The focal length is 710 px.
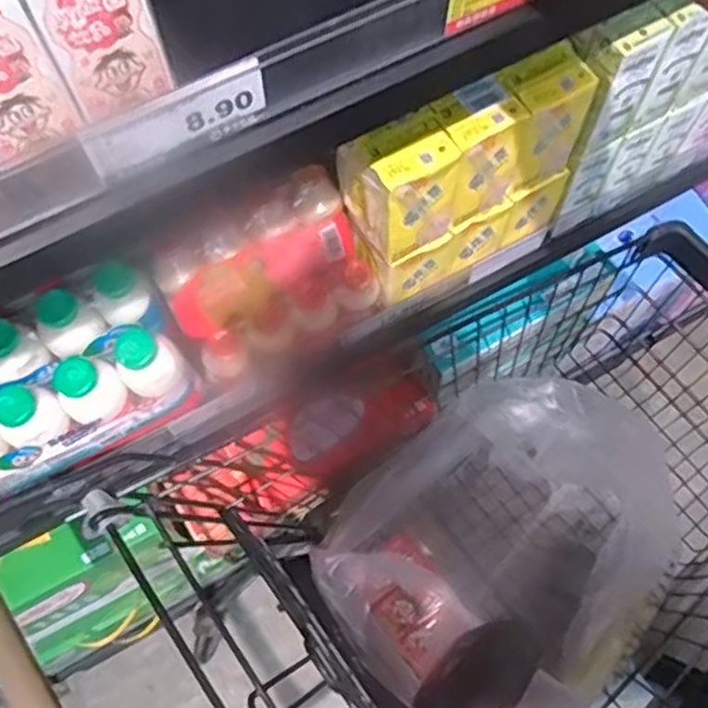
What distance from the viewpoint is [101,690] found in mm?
1208

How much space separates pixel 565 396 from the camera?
852mm

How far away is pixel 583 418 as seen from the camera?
0.837m

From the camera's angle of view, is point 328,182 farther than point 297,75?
Yes

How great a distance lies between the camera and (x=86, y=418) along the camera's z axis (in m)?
0.599

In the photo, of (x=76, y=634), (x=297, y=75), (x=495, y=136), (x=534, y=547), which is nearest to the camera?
(x=297, y=75)

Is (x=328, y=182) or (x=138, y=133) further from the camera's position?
(x=328, y=182)

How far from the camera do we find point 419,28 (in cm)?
39.9

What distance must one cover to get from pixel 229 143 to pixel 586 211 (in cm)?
47.8

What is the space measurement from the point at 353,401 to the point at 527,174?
1.290ft

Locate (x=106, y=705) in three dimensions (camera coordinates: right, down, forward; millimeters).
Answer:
(-436, 621, 1201)

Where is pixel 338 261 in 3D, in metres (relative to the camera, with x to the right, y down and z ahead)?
(-0.013, -0.083, 0.655)

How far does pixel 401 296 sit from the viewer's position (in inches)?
26.88

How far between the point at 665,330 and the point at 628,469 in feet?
0.612

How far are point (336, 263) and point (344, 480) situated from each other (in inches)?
14.42

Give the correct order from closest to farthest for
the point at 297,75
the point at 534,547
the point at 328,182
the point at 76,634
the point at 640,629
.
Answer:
the point at 297,75, the point at 328,182, the point at 640,629, the point at 534,547, the point at 76,634

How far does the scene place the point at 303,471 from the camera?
91.0cm

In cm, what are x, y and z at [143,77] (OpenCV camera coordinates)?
(-10.5, -13.8, 37.2)

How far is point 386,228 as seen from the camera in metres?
0.585

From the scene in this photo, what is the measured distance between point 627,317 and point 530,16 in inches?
23.06

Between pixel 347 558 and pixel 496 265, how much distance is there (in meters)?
0.341

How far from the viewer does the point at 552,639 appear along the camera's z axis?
868 millimetres
